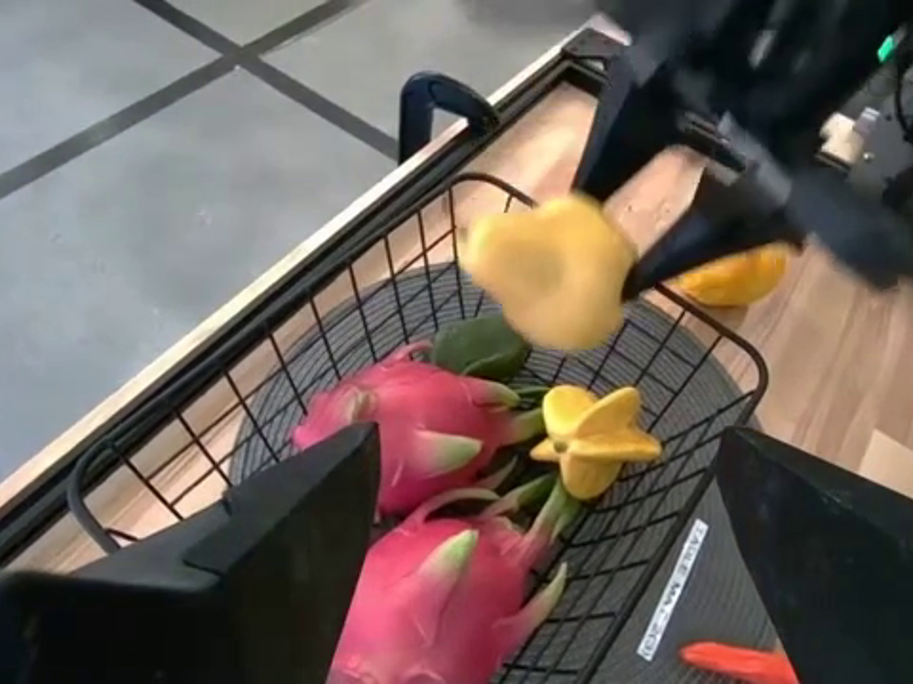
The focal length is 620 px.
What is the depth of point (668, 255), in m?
0.270
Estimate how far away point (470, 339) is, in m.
0.424
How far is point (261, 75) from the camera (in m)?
2.082
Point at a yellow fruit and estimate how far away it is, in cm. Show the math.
Position in the image: (546, 257)
Endpoints: (505, 312), (609, 223)
Size in the image = sqrt((609 - 505)^2 + (312 - 223)^2) = 137 px
True size: about 6.1 cm
Distance from the camera = focal length * true size / size in the image = 620 * 6.1 / 137 = 27.6 cm
